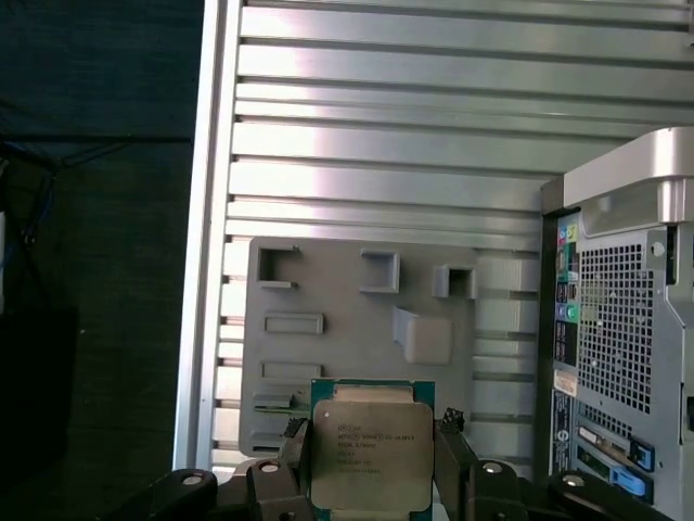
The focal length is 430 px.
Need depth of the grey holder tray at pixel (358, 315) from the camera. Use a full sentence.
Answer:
The camera is separated from the grey holder tray at pixel (358, 315) by 16.1 inches.
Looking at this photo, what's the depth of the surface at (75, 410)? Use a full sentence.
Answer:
The range from the camera to the surface at (75, 410) is 48.6 inches.
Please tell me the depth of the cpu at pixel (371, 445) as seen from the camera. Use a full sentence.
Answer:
From the lens, the cpu at pixel (371, 445) is about 5.9 inches away.
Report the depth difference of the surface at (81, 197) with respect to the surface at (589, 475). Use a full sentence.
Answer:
The depth of the surface at (81, 197) exceeds that of the surface at (589, 475) by 45.6 inches.
